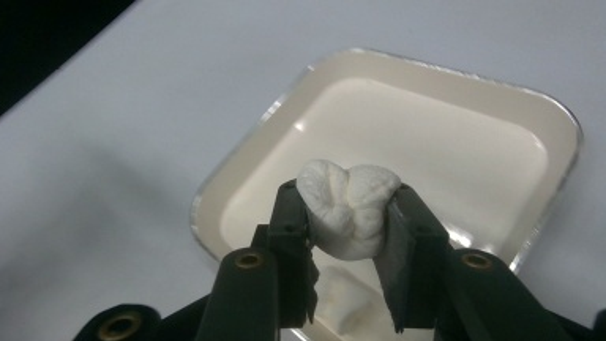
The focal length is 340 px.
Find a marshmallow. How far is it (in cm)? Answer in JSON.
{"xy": [349, 207], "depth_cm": 9.5}
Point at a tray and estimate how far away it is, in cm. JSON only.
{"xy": [564, 125], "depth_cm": 14.8}
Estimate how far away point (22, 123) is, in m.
0.35
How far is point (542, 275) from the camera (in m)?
0.14
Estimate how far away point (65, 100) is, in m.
0.34
